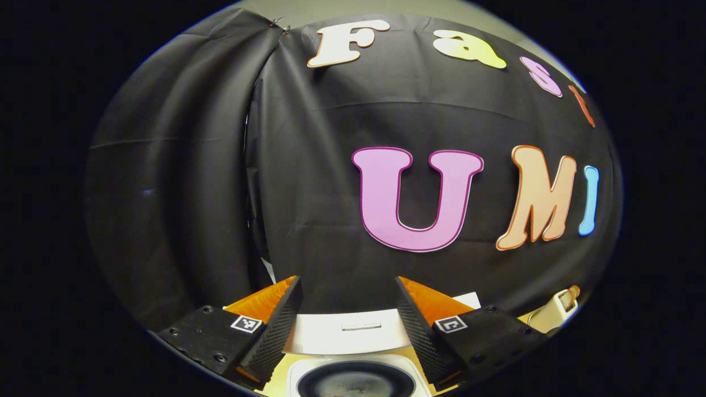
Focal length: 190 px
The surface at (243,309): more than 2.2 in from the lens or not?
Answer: yep
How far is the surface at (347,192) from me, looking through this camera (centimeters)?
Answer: 50.4 cm
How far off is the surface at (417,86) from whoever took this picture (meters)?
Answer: 0.381 m
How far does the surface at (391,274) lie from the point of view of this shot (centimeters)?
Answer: 49.2 cm
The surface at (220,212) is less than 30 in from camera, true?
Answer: yep
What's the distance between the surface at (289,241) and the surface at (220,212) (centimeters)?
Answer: 23.5 cm
